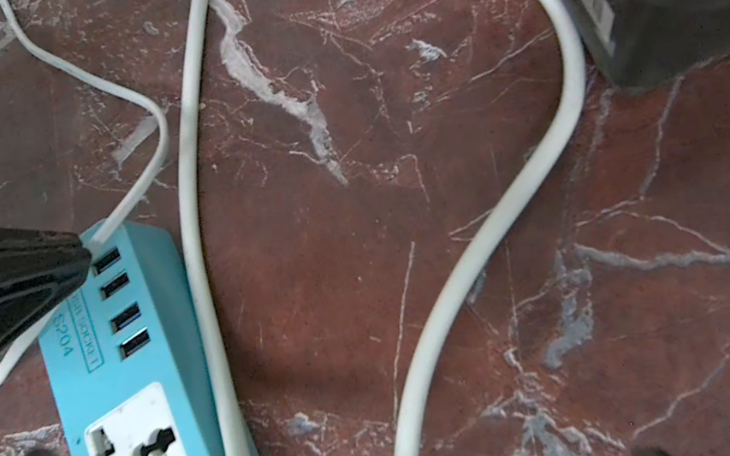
Question: how far away is point (x=151, y=54) from the camera in this shot
Reply in plain English.
Answer: Point (x=151, y=54) is at a depth of 0.261 meters.

Question: Find the depth of point (x=563, y=102). Reply in plain English.
Answer: The camera is separated from point (x=563, y=102) by 0.201 meters.

Question: is point (x=640, y=269) further away than 0.08 meters from cam
(yes/no)
Answer: yes

Question: Estimate how far from the lens point (x=472, y=213) is. Reply in plain English.
Answer: From the viewpoint of this photo, point (x=472, y=213) is 0.214 meters away.

Question: Calculate the distance from point (x=459, y=18) to point (x=151, y=54). Reply in plain English.
Answer: The distance of point (x=459, y=18) from point (x=151, y=54) is about 0.143 meters.

Question: What is the depth value of point (x=397, y=120)? Reply in plain English.
Answer: In camera coordinates, point (x=397, y=120) has a depth of 0.225 meters.

